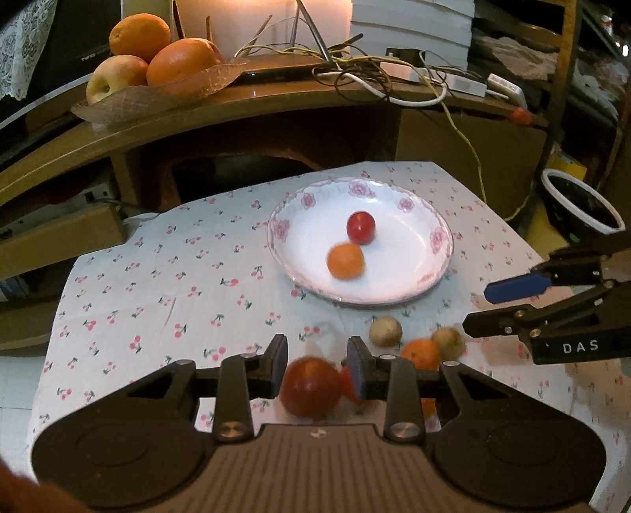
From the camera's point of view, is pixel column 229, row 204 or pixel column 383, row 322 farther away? pixel column 229, row 204
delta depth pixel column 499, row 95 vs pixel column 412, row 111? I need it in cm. 12.1
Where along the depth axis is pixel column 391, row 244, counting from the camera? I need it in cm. 30.2
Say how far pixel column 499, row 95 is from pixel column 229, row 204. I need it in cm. 66.4
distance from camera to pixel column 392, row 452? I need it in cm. 5.2
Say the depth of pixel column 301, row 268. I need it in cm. 27.0
